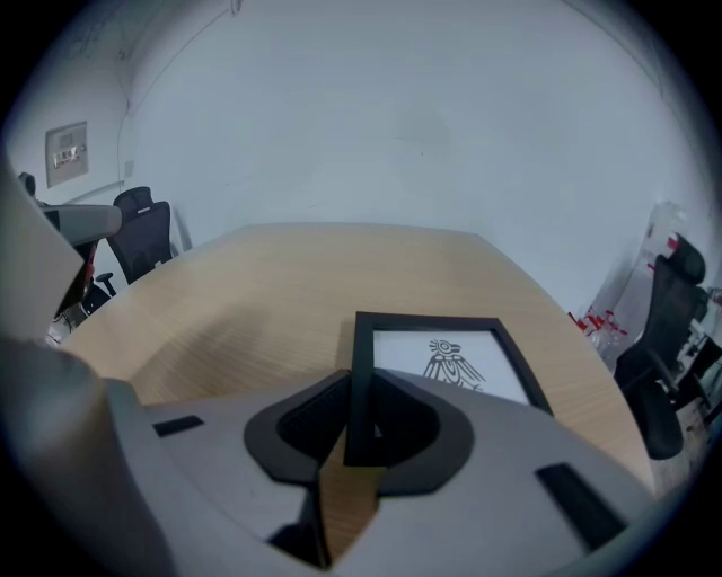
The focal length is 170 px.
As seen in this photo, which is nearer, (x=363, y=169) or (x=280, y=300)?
(x=280, y=300)

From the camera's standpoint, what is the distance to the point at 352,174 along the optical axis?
50.9cm

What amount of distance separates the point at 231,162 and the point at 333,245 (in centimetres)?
69.5

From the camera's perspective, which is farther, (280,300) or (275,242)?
(275,242)

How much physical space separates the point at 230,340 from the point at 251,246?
343mm

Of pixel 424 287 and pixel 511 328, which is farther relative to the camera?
pixel 424 287

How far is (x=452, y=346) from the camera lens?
0.133 meters

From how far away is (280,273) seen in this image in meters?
0.268

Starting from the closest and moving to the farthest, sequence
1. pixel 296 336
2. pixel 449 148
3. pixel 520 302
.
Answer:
pixel 296 336, pixel 520 302, pixel 449 148

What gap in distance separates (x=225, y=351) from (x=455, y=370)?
0.210 metres

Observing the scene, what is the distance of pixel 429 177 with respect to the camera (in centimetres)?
47.0

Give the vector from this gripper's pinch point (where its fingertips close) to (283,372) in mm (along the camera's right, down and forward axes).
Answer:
(-58, 17, 18)

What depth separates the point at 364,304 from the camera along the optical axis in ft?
0.664

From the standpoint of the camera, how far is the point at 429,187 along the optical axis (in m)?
0.486

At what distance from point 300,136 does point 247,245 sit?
427 mm

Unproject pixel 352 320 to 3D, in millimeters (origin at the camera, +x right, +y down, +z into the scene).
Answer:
(-12, 35, 179)

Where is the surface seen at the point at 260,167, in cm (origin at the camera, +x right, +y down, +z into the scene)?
(-41.3, -48.3, 53.6)

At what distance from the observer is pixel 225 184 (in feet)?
1.937

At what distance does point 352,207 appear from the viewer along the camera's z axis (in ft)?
1.868

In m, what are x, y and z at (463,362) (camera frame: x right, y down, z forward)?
(0.083, 0.062, 0.124)

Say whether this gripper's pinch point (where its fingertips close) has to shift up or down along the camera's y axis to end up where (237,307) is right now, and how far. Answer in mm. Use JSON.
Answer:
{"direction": "up", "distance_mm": 28}

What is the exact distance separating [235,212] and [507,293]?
1.010 m

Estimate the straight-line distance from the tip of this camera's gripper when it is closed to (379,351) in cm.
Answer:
3.0

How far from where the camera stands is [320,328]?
169 millimetres

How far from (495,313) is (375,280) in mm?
172

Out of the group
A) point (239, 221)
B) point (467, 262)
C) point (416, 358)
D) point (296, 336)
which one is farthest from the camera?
point (239, 221)

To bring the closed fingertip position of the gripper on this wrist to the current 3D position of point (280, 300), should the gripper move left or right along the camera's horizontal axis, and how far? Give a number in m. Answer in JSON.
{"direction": "left", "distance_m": 0.100}
